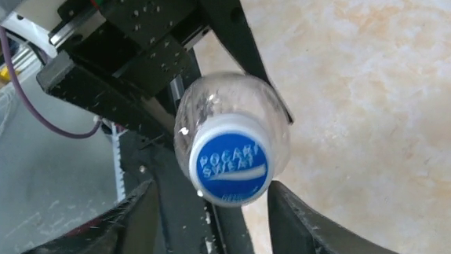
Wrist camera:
Assuming the bottle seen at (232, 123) stays put, should the white cap seen at (232, 167) be carried down or up in the picture to reach it? -> up
Considering the gripper fingers open to 0.016 meters, is the white cap seen at (232, 167) narrow enough to fit between them? Write 1 for yes and 0 for no. -> 0
